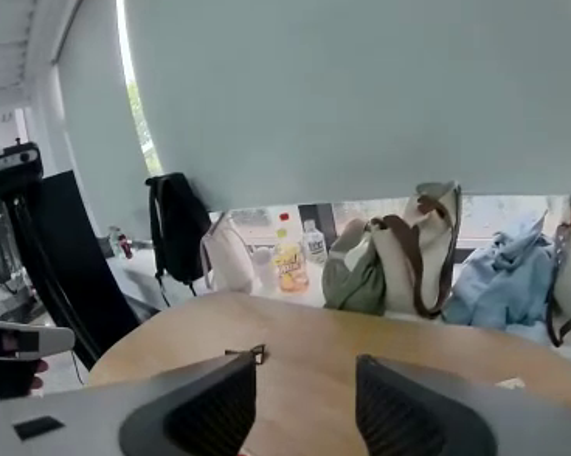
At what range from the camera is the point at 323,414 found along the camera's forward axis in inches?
10.41

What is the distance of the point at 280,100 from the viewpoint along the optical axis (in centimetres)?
66.9

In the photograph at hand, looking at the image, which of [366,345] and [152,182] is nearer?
[366,345]

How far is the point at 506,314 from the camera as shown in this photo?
301 mm

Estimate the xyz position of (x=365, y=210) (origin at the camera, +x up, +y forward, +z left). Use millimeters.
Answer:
(56, 678, -238)

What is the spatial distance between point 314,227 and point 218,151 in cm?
50.6

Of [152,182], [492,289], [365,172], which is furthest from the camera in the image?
[152,182]

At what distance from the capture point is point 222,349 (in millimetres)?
444

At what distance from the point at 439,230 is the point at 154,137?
126.3cm

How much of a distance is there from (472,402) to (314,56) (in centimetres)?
73.8

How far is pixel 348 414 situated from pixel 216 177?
35.42 inches

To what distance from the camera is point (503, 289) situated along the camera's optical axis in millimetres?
323

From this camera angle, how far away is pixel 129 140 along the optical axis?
1188 mm

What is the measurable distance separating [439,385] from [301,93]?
71.7 centimetres

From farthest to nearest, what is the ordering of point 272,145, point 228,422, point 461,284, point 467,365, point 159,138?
point 159,138 > point 272,145 > point 461,284 > point 467,365 > point 228,422

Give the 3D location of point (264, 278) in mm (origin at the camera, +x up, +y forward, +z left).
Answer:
(-165, 758, 70)

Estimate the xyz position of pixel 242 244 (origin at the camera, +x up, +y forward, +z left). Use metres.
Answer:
(-0.054, 0.779, 0.143)

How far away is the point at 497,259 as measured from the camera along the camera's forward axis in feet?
1.210

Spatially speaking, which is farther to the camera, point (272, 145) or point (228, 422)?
point (272, 145)

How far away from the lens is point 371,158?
1.932ft

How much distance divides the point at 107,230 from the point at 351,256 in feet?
7.118

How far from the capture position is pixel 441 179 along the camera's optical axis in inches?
19.84

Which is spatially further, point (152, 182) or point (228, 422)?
point (152, 182)
